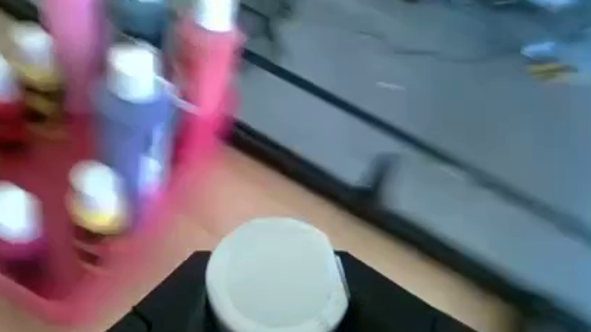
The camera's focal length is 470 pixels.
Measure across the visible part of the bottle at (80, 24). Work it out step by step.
True size ≈ 5.0 cm
Edges: (46, 27), (104, 22)
Size in pixels = √((104 - 46)² + (27 - 22)²) = 58 px
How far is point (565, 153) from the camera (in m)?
2.020
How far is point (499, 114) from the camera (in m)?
2.083
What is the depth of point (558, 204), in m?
1.807
